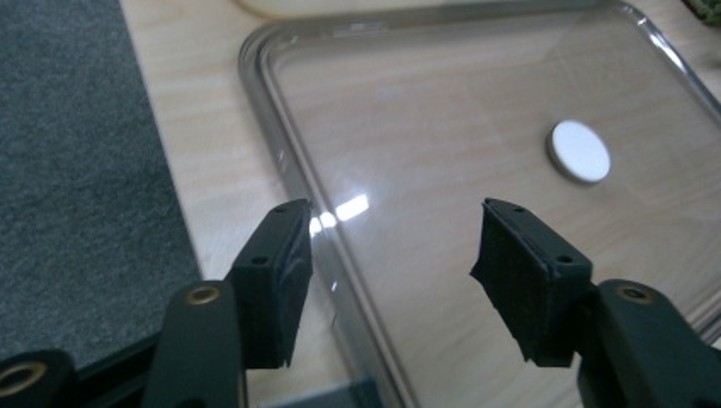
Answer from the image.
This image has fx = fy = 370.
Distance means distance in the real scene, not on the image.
Query: Give an estimate of the distance between point column 670, row 294 and point column 46, row 276.
Result: It comes to 33.8 in.
Query: From the camera's point of view, is point column 357, row 322 or point column 58, row 225 farther away?
Result: Point column 58, row 225 is further away.
Query: Compute the depth of point column 487, row 323 in camera coordinates.
Result: Approximately 5.5 in.
Query: How far is it from point column 225, row 21 over to point column 493, row 335?
Result: They're about 6.9 in apart.
Query: Judging from the image, how far is point column 357, row 322 from point column 58, row 225?
Result: Somewhere around 31.5 in.
Query: Where along the depth axis is point column 670, row 294, counting from the camera?
Result: Maybe 6.8 in.
Query: Depth to point column 225, row 21, please.
Result: Maybe 6.5 in.
